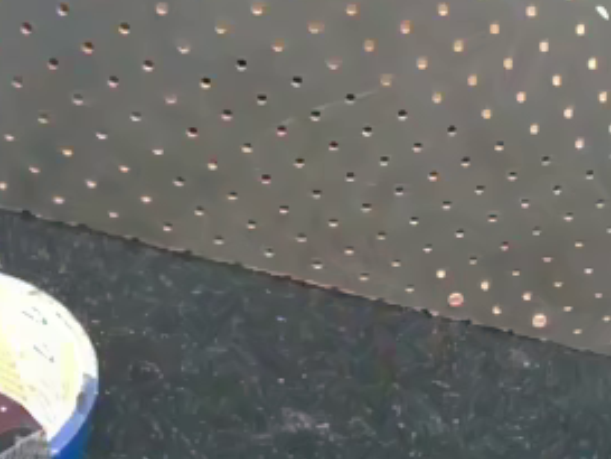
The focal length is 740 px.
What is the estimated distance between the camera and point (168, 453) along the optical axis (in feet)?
0.914

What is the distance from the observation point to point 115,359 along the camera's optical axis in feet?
1.010

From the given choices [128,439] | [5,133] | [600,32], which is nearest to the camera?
[128,439]

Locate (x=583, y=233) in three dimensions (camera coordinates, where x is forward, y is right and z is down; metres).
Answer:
(0.369, 0.145, 0.002)

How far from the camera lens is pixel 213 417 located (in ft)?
0.976

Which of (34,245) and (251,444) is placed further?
(34,245)

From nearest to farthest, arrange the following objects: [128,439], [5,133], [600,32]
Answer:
[128,439], [600,32], [5,133]

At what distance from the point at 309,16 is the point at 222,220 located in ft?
0.357

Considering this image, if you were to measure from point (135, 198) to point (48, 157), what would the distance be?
42mm

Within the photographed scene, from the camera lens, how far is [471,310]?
1.283 ft

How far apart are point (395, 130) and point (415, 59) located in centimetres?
3.5

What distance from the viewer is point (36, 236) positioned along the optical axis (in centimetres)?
35.6

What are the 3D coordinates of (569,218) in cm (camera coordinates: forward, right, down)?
(36.4, 13.6, -0.6)

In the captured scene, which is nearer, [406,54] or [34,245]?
[406,54]

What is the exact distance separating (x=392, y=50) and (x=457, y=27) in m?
0.030

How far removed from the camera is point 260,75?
0.330 meters

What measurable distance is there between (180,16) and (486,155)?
154 mm

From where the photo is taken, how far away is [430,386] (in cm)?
34.6

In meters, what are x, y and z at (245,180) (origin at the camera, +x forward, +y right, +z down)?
(0.356, -0.028, -0.024)

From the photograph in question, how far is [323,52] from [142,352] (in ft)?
0.492

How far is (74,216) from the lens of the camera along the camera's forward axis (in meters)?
0.366

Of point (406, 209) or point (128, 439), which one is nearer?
point (128, 439)

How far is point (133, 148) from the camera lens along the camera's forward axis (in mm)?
349
